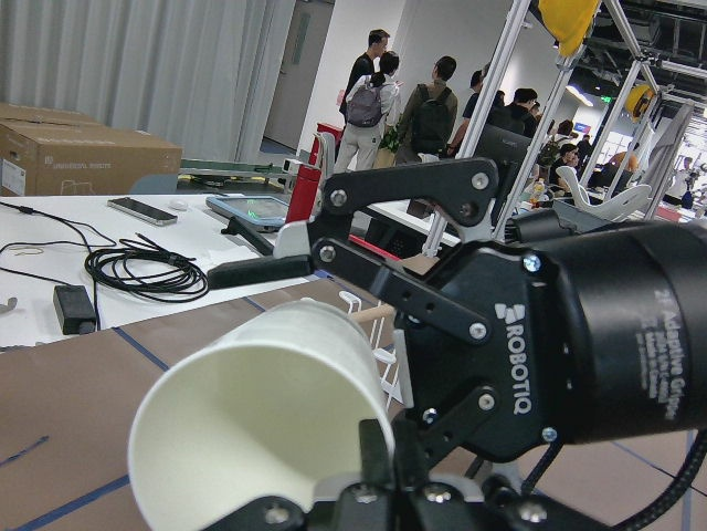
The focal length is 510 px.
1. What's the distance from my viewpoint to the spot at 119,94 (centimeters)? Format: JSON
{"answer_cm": 361}
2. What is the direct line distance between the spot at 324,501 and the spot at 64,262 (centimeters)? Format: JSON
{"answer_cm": 101}
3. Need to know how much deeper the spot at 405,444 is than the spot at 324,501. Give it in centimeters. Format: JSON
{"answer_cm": 2}
